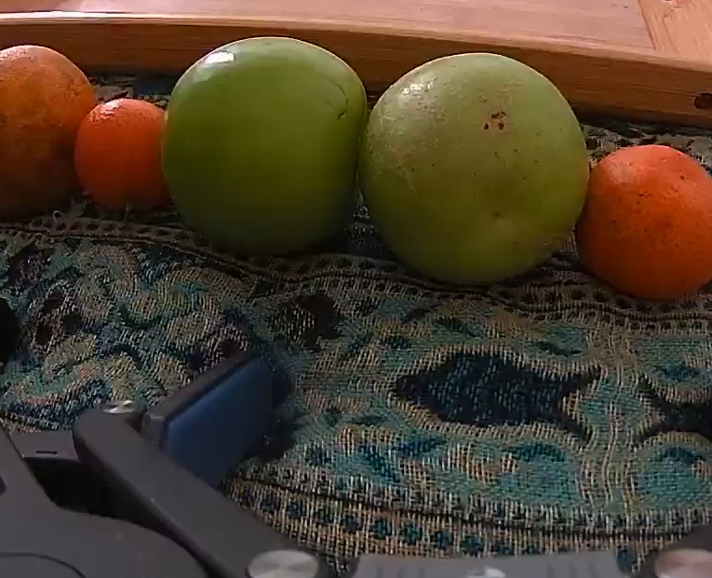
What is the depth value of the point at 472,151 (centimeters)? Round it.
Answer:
15 centimeters
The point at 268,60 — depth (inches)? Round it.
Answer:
7 inches
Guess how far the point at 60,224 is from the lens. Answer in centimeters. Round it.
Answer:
20 centimeters
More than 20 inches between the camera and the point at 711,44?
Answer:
Nope
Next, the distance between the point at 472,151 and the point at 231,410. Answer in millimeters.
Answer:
74 millimeters
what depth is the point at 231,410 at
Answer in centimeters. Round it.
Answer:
12 centimeters
